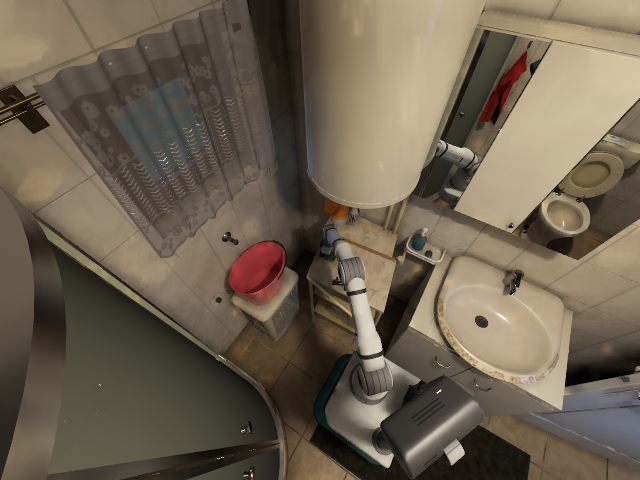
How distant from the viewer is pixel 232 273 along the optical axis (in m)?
1.54

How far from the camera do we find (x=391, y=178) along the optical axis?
913mm

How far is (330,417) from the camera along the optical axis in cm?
110.8

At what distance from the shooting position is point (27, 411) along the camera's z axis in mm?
233

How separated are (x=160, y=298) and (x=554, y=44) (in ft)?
5.15

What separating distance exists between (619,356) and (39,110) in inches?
99.40

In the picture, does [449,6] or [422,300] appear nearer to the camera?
[449,6]

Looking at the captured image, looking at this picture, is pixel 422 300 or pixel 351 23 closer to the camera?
pixel 351 23

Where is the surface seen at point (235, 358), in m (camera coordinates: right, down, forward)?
(-0.615, 0.862, 2.027)

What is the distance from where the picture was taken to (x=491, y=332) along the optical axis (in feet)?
4.60

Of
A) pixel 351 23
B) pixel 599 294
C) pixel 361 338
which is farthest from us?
pixel 599 294

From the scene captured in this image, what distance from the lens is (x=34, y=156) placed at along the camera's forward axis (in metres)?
0.66

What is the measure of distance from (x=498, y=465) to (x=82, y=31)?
264.9 cm

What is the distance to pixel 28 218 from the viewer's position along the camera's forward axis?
1.210ft

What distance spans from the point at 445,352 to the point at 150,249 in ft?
4.60

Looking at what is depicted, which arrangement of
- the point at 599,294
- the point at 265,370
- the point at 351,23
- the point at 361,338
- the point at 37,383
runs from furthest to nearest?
the point at 265,370 → the point at 599,294 → the point at 361,338 → the point at 351,23 → the point at 37,383

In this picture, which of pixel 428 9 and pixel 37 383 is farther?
pixel 428 9

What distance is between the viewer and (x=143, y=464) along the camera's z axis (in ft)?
1.29

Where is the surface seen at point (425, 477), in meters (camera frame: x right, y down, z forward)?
(0.621, 1.399, 1.640)

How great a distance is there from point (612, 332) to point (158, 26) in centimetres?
224.0

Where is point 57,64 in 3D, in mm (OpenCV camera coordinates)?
(-590, -395, 626)

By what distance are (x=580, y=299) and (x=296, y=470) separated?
5.905 ft

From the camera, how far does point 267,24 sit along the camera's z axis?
3.538ft
